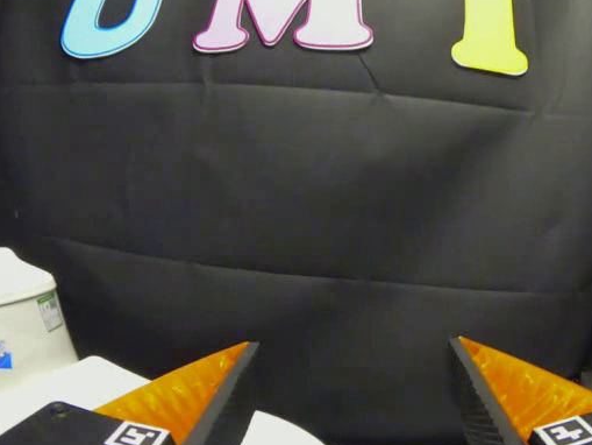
Locate the booth wall and estimate the distance from the camera (centimetres). Format: JSON -> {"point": [326, 218], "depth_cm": 68.3}
Can you tell how far the point at x=251, y=297 is from the camera in centimetres? Format: JSON -> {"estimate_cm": 71.2}
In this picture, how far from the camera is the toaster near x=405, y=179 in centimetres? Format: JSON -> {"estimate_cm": null}
